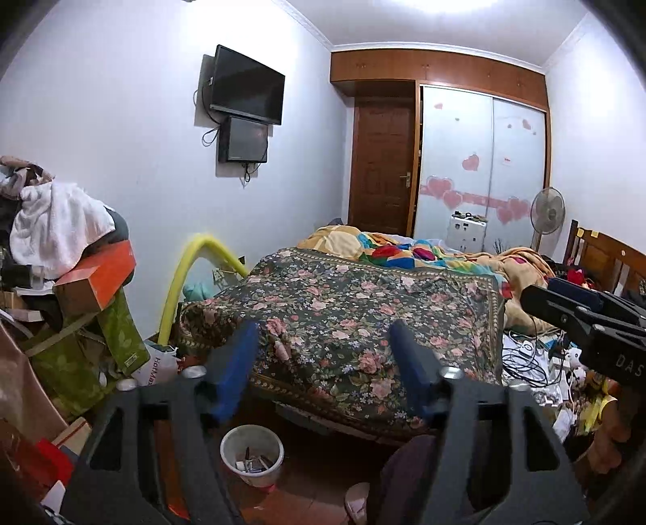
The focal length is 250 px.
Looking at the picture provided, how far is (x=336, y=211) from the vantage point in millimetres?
3280

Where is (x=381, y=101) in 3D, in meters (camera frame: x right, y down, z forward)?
(0.780, -2.128, 2.767)

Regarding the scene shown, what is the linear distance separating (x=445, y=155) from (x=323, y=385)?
96.39 inches

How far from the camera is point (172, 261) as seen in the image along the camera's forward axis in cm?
117.6

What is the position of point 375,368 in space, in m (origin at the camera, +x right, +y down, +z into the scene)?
(0.129, 0.267, 0.565)

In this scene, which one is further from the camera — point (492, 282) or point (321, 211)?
point (321, 211)

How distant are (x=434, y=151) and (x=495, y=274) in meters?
1.796

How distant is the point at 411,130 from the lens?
2.729 meters

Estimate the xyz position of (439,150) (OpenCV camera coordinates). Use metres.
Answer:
(1.184, -1.131, 2.164)

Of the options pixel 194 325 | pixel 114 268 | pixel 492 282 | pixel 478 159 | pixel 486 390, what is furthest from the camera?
pixel 478 159

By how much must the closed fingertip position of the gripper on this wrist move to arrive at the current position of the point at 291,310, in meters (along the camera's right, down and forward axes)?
(-0.096, 0.117, 0.604)

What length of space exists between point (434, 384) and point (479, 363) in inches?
26.84

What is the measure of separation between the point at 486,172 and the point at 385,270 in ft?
6.470

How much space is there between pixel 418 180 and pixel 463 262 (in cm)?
164.1

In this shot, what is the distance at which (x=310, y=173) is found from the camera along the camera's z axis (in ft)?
7.978

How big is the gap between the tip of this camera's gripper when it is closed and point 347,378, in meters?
0.511

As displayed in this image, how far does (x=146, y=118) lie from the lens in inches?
31.83

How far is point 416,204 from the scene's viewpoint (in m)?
2.430

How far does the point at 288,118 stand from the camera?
1.871 meters

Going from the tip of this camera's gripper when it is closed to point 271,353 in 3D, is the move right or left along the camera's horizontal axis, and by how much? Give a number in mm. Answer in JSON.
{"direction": "left", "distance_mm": 140}

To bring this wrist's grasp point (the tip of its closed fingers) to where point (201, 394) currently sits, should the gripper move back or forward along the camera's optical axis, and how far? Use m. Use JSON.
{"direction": "back", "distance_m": 0.065}

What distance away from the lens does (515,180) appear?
190.1 cm

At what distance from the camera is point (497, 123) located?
5.901 ft

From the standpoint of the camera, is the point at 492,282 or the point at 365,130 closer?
the point at 492,282

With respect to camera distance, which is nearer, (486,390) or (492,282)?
(486,390)

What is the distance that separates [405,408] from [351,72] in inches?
119.49

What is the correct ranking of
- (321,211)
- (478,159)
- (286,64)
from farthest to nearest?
(321,211) → (478,159) → (286,64)
